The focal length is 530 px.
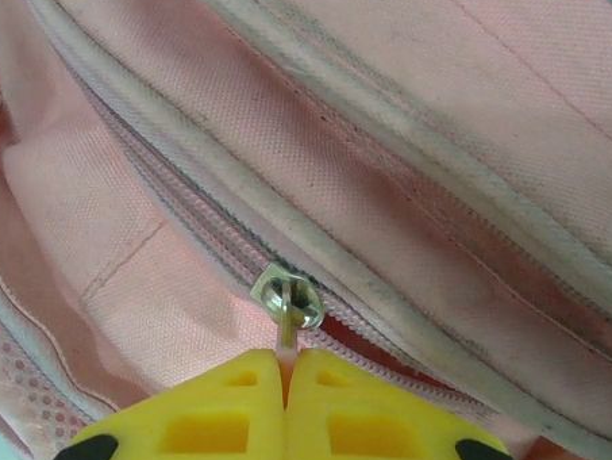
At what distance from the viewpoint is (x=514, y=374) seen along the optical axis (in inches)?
3.81

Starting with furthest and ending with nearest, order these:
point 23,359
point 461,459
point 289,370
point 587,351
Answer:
point 23,359 > point 587,351 > point 289,370 > point 461,459

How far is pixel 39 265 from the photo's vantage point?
13.4cm

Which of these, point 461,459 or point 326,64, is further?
point 326,64

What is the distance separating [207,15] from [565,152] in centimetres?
7.2

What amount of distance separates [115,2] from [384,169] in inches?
2.59

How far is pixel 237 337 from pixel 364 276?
0.036 m

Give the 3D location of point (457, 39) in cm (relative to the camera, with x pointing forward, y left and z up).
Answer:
(9.7, -2.8, 3.5)

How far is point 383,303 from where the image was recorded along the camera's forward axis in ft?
0.305

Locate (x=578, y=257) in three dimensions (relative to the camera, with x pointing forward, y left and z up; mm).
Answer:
(92, -46, -5)

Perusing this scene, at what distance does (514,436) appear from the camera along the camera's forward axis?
0.119 meters

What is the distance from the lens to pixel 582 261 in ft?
0.300

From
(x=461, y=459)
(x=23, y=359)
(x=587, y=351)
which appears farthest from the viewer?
(x=23, y=359)

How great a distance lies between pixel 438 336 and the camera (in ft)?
0.310

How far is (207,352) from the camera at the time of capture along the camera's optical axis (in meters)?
0.118

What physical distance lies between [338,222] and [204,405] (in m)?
0.039

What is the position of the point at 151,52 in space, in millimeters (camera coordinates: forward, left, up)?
(102, 30, 35)

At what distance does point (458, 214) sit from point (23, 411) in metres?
0.122

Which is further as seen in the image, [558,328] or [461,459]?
[558,328]

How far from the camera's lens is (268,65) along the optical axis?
0.101 m

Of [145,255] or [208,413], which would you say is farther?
[145,255]

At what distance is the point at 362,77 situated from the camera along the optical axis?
0.304 feet

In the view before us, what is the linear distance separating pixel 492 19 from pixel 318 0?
3.2cm
